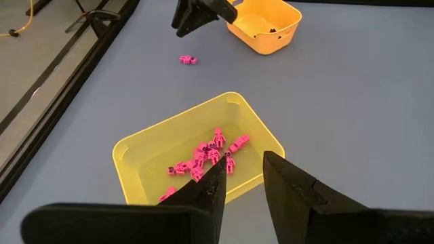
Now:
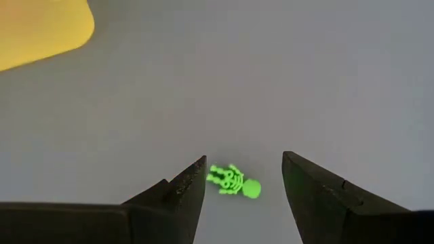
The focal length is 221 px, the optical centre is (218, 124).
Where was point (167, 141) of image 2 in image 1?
hidden
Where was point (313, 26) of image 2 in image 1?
[379, 147]
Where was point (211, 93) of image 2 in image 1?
hidden
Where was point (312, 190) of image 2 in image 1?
on the gripper
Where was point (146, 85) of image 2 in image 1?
hidden
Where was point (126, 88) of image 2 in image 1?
hidden
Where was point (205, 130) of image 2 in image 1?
hidden
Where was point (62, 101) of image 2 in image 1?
[263, 210]
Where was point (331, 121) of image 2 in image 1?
[414, 204]
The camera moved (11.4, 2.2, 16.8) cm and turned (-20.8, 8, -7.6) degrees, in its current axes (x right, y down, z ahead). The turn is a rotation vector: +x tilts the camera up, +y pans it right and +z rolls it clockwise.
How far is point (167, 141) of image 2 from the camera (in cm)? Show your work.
Same point in image 1: hidden, so can't triangulate
Depth by eye: about 15.0 cm
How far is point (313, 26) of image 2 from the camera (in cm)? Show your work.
Same point in image 1: (379, 147)
Lens distortion: small
Corrected for the turn = (379, 147) rotated by (20.8, -8, 7.6) degrees = (338, 85)
Parallax in y = 85 - 26 = 59 px
Pixels from centre = 85 - 124 = -39 px
Depth = (focal length * move down - pixels from centre * move ahead) / parallax = (221 * 2.2 - (-39) * 16.8) / 59 = (486.2 - (-655.2)) / 59 = 1141.4 / 59 = 19.3 cm
